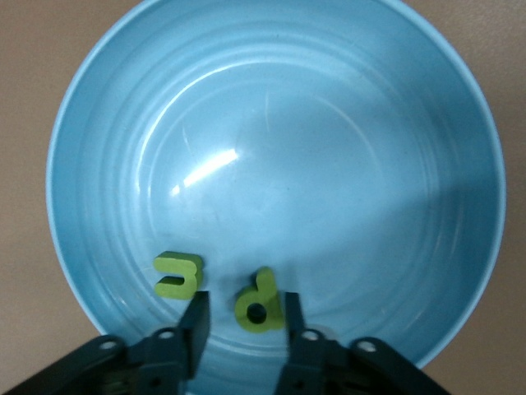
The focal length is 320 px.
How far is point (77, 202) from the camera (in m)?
0.155
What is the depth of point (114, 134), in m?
0.156
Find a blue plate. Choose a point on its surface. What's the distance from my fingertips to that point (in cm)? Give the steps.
Where the fingertips would meet: at (245, 321), depth ~ 16.4 cm
Blue plate: at (307, 139), depth ~ 15.1 cm
Forward = object depth - fingertip depth = 15.1 - 16.4 = -1.3 cm
Right of the fingertips ~ 3.0 cm
Down from the fingertips ~ -9.1 cm
Distance = sqrt(forward**2 + right**2 + down**2) = sqrt((-1.3)**2 + 3.0**2 + (-9.1)**2) = 9.7 cm
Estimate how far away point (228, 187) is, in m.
0.159
